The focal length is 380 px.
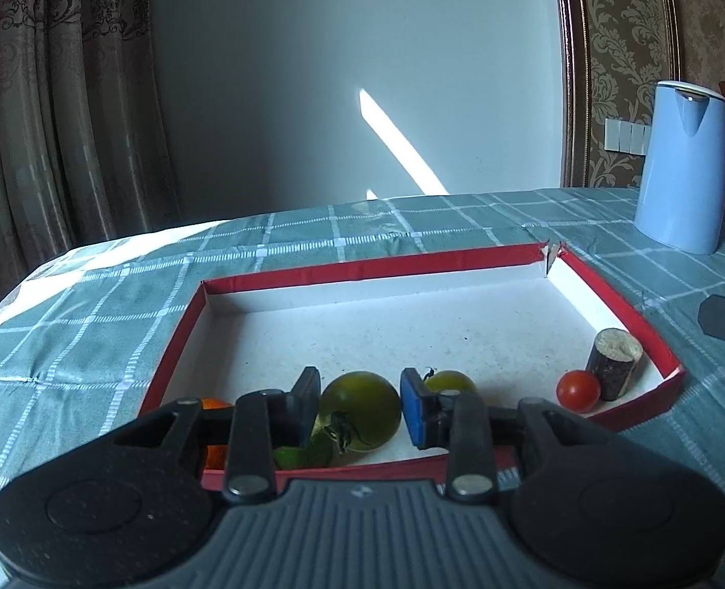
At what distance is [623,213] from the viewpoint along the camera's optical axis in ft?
1.685

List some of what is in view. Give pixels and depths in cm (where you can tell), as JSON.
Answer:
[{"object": "green tomato", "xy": [361, 412], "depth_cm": 13.7}, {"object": "blue kettle", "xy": [682, 166]}, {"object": "dark cut cylinder", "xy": [614, 364], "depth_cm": 18.6}, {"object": "checked tablecloth", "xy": [91, 328], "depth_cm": 30.7}, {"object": "red box", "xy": [372, 269], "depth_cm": 31.7}, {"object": "red cherry tomato", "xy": [578, 392], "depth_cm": 18.7}]

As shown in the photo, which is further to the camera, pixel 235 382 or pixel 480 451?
pixel 235 382

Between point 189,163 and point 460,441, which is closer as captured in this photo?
point 460,441

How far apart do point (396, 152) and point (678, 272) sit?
2.786 ft

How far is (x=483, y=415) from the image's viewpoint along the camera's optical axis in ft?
0.285

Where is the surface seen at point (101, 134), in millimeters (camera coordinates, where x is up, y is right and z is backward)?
(452, -750, -833)

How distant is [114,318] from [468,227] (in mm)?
425

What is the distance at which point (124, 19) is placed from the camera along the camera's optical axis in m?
0.785

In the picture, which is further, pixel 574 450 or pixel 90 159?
pixel 90 159

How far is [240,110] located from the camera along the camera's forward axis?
102.0 cm

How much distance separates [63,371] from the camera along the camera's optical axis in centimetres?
24.8

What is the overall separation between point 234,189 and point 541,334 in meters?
1.101

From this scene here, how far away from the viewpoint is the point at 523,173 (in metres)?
0.995

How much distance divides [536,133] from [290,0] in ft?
2.643

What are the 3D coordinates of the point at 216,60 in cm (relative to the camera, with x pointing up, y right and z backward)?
(70.9, -44.5, -94.3)

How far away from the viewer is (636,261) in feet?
1.183

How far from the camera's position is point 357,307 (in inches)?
12.31
